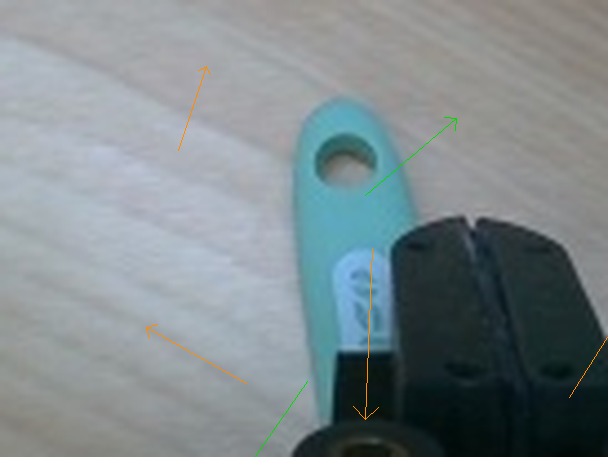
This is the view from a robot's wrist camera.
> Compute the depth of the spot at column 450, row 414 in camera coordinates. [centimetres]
It's 7.5 centimeters away.
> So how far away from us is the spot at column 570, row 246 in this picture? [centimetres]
It's about 12.0 centimeters away.
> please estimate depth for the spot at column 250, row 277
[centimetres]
It's roughly 12.4 centimeters from the lens.
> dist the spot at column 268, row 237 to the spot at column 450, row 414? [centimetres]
roughly 5.4 centimeters
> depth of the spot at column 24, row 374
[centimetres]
Roughly 12.3 centimeters.
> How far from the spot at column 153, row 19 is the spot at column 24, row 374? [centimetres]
Around 5.1 centimeters.
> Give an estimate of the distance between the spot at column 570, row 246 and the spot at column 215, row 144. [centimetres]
roughly 4.8 centimeters
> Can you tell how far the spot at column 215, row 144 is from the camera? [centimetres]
About 13.0 centimeters.
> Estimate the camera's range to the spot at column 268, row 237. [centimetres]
12.5 centimeters from the camera.
